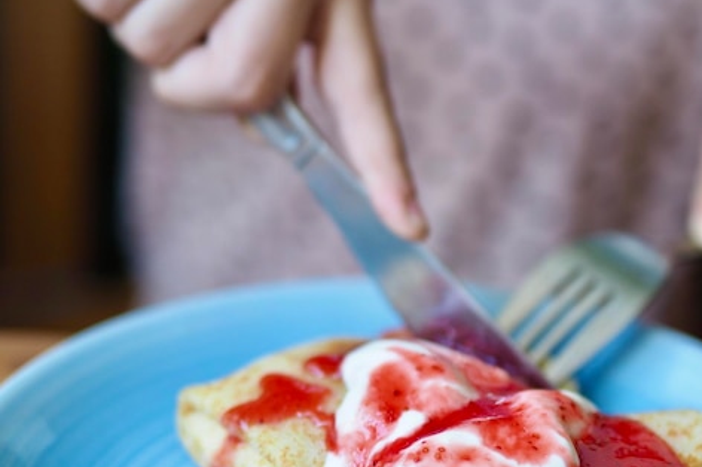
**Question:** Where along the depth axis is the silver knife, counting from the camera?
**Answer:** Somewhere near 18.0 inches.

